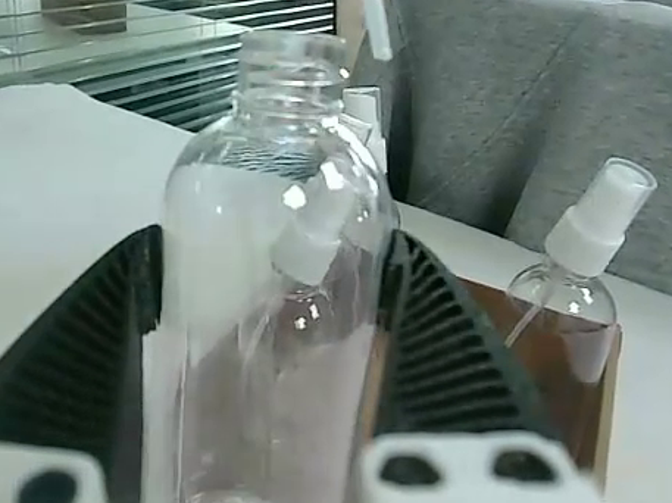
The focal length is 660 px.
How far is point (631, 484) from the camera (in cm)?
29.7
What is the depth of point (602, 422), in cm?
25.3
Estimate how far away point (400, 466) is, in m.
0.076
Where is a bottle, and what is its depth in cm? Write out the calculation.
Location: (277, 222)
Edges: (163, 275), (378, 281)
Apparent size = √((378 − 163)² + (281 − 275)²) = 215 px
True size ≈ 4.1 cm
Depth = focal length × true size / apparent size = 660 × 4.1 / 215 = 12.6 cm
